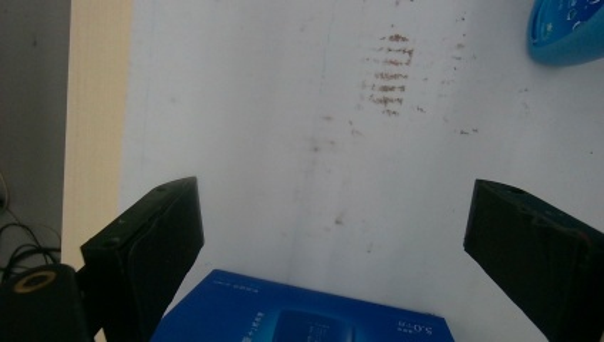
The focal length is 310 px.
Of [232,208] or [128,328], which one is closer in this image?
[128,328]

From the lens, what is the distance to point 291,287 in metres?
0.325

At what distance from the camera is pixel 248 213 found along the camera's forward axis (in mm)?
324

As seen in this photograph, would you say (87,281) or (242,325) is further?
(242,325)

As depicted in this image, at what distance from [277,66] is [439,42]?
5.87 inches

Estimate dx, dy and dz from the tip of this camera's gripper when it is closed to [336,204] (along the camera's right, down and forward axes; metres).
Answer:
(0.025, 0.025, 0.195)

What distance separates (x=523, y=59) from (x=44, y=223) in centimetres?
150.2

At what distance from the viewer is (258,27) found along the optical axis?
0.295m

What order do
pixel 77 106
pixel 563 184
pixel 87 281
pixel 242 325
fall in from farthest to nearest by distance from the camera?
1. pixel 77 106
2. pixel 563 184
3. pixel 242 325
4. pixel 87 281

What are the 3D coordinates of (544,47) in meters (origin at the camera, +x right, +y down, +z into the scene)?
(0.190, -0.097, 0.241)

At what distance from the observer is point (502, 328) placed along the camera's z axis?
0.303 metres

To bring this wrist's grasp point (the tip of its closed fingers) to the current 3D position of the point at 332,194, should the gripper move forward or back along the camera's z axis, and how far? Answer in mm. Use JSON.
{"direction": "forward", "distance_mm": 194}

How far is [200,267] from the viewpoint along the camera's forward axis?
1.117ft

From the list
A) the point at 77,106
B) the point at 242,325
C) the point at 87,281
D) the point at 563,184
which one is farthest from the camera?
the point at 77,106

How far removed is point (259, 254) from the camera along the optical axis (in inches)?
12.93

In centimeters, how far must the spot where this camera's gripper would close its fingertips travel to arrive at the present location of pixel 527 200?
6.0

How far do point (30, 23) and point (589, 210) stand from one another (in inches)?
59.62

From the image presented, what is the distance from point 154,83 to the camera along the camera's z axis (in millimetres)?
319

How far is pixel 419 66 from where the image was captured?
0.916 ft

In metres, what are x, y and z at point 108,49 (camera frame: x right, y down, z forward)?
(-0.213, -0.135, 0.338)

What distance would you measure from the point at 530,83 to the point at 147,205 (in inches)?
12.50

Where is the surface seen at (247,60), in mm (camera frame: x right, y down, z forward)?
(-54, -108, 301)

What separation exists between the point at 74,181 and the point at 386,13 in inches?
15.53

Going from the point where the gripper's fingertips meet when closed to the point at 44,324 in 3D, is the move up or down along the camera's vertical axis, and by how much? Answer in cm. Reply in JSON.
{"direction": "down", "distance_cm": 1.7}

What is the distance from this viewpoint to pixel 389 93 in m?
0.286

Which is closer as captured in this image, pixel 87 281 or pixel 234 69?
pixel 87 281

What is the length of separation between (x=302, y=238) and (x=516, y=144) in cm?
21.8
